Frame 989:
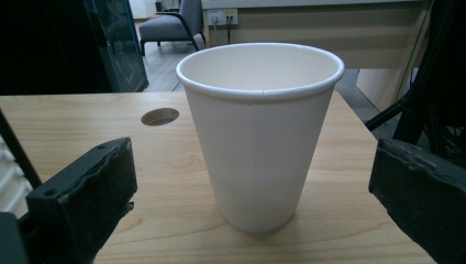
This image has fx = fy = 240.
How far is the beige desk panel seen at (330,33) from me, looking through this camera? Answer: 1.37 m
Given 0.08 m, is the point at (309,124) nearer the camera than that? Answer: no
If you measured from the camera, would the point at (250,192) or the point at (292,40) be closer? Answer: the point at (250,192)
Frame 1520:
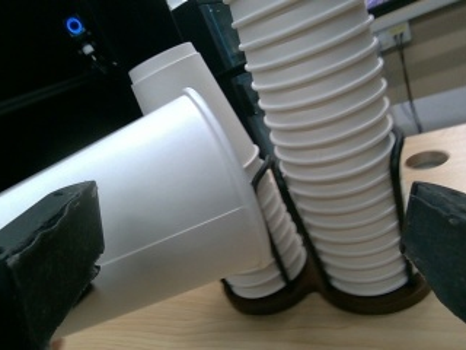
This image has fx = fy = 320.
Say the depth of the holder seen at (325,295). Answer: 0.28 m
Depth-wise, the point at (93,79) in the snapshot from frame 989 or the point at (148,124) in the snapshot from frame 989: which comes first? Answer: the point at (148,124) in the snapshot from frame 989
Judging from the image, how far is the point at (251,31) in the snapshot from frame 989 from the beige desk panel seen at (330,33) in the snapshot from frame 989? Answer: 0.46 m
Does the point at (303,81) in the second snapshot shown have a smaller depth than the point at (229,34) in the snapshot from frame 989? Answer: yes
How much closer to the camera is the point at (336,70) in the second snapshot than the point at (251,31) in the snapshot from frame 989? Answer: 1.20 m
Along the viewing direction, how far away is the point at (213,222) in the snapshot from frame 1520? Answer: 0.13 m
